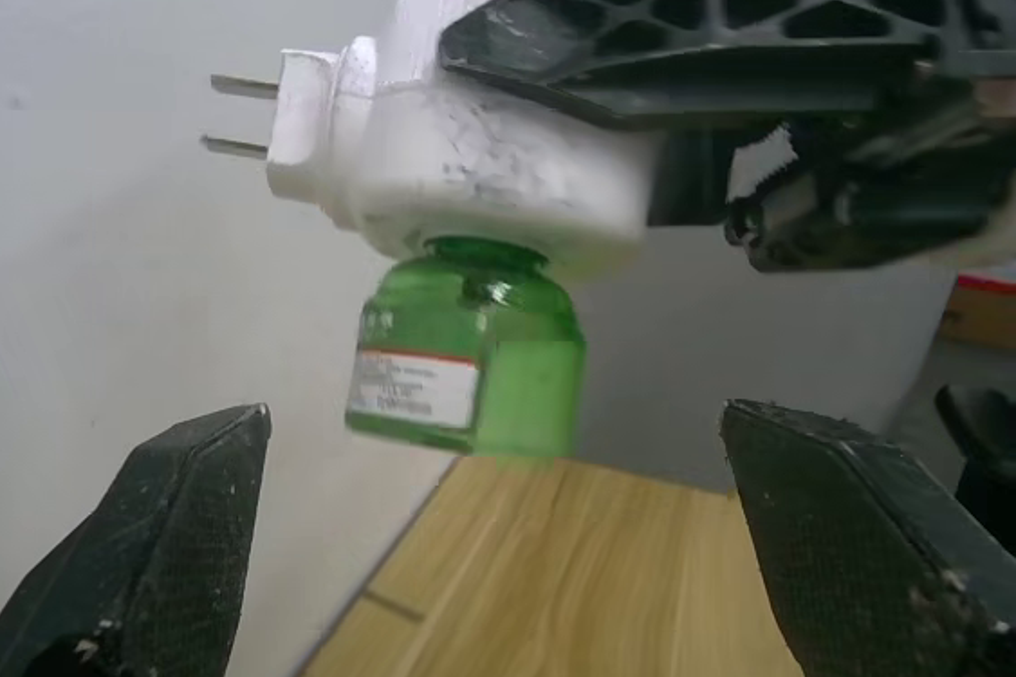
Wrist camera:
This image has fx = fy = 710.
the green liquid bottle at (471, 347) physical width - 3.8 cm.
